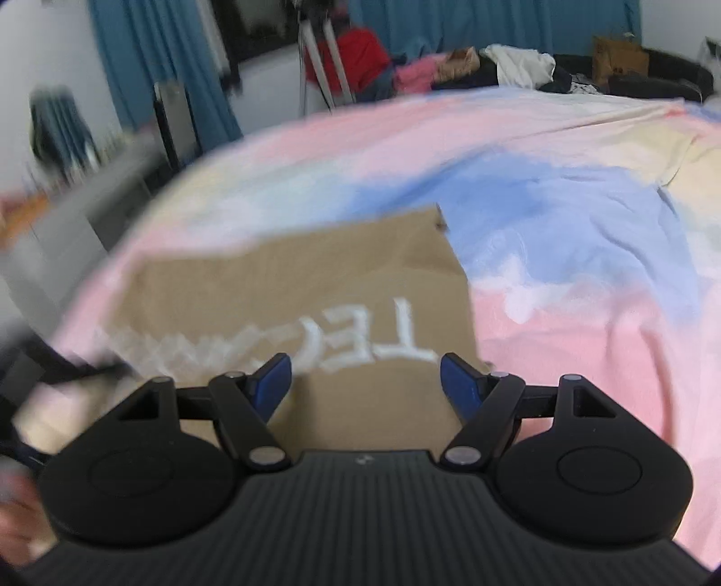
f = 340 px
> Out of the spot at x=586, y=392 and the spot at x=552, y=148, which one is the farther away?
The spot at x=552, y=148
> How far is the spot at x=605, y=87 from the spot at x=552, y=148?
Roughly 133.0 centimetres
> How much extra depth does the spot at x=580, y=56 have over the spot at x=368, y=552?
Roughly 115.7 centimetres
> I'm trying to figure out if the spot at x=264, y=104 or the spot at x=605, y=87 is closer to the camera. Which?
The spot at x=605, y=87
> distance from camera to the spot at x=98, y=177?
Roughly 103.6 centimetres
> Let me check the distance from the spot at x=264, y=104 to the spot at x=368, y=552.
Roughly 195.8 centimetres
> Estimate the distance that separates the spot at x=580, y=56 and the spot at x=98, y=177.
Roughly 239.9 centimetres
